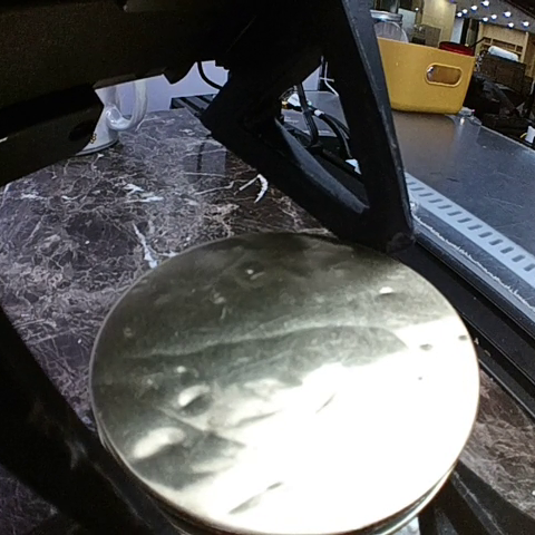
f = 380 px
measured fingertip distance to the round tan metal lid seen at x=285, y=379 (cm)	4.2
